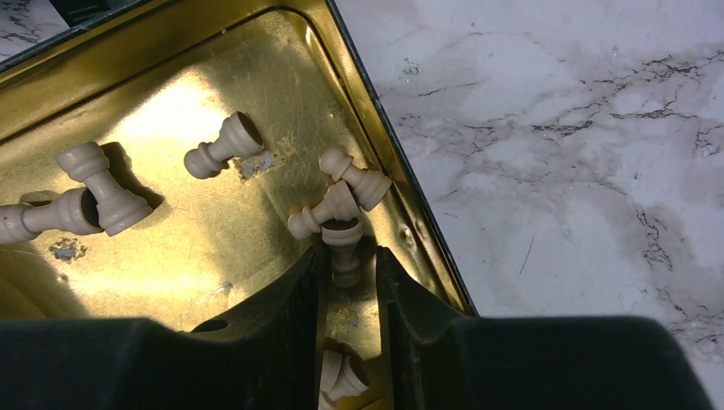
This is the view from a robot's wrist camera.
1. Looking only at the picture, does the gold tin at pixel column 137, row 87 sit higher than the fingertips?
yes
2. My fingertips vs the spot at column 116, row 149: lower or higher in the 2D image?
lower
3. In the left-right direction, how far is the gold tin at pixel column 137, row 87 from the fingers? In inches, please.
3 in to the left
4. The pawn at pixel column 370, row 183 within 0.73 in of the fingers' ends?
no
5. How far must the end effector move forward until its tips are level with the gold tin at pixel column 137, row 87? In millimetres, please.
about 38 mm
